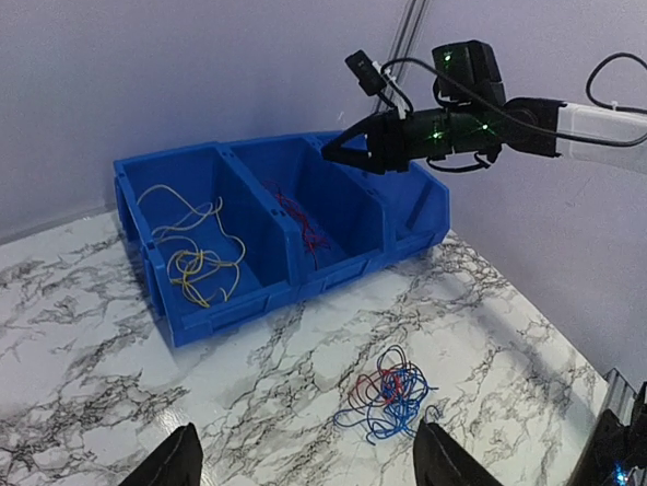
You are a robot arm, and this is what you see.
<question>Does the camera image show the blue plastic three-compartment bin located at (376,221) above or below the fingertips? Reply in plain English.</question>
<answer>In the camera image, the blue plastic three-compartment bin located at (376,221) is above the fingertips.</answer>
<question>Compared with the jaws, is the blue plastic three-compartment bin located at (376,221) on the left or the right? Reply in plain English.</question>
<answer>With the gripper as reference, the blue plastic three-compartment bin located at (376,221) sits to the right.</answer>
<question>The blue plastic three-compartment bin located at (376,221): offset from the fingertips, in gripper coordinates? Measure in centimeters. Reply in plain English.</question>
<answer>In the end effector's own frame, reaching the blue plastic three-compartment bin located at (376,221) takes a move of 9.5 cm right, 7.8 cm down and 40.1 cm forward.</answer>
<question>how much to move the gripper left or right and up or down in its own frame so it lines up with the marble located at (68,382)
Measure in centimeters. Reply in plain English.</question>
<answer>To line the gripper up with the marble located at (68,382) in its own frame, it should move 25.3 cm left and 17.2 cm down.</answer>
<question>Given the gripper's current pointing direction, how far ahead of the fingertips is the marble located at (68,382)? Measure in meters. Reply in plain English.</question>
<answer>Measured along the approach axis, the fingertips are short of the marble located at (68,382) by 0.172 m.</answer>
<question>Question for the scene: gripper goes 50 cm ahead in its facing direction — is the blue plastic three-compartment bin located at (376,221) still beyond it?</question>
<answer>no</answer>
